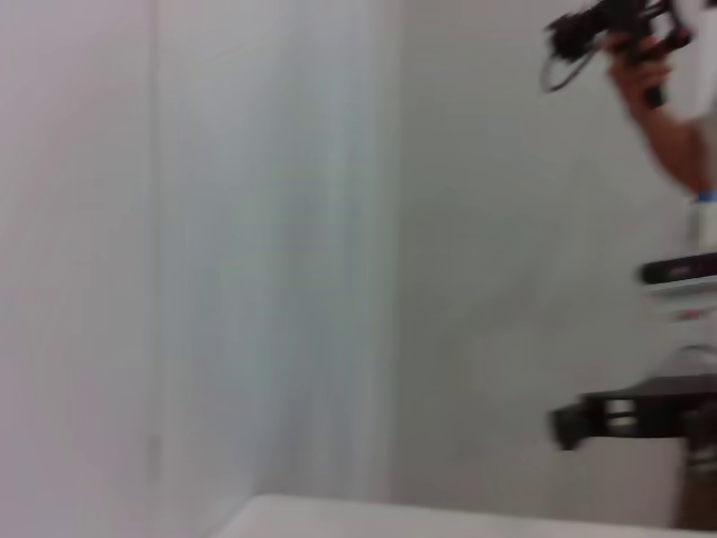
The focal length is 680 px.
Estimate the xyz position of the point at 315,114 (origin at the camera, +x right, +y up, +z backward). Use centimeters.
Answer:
(-5.9, 25.5, -110.4)

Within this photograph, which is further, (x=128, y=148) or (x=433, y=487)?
(x=433, y=487)

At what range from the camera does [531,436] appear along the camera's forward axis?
5.729 ft

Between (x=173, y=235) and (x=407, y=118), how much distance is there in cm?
119.4

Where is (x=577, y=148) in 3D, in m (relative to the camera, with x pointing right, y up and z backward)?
(0.556, 0.306, -1.691)

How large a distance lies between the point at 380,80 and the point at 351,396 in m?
0.739

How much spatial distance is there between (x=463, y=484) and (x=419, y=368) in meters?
0.321

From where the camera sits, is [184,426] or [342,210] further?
[342,210]

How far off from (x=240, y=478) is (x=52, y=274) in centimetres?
45.9

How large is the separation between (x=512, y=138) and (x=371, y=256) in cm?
48.1

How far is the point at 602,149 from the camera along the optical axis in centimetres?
168.1

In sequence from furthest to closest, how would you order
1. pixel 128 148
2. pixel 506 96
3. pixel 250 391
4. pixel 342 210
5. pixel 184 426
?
pixel 506 96 > pixel 342 210 > pixel 250 391 > pixel 184 426 > pixel 128 148

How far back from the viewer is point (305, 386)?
44.32 inches

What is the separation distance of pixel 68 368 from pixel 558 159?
56.25 inches

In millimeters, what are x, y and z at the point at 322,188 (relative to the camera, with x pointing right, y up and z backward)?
(-51, 144, -1167)

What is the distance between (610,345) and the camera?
1703 millimetres

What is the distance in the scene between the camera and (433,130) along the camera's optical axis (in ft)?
5.742

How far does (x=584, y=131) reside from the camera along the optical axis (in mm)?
1686

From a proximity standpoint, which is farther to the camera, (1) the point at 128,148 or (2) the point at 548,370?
(2) the point at 548,370

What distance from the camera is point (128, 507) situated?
24.14 inches

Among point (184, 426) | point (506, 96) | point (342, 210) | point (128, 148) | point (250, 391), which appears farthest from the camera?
point (506, 96)

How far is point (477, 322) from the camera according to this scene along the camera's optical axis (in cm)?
175.4

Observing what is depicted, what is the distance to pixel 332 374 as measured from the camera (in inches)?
50.64
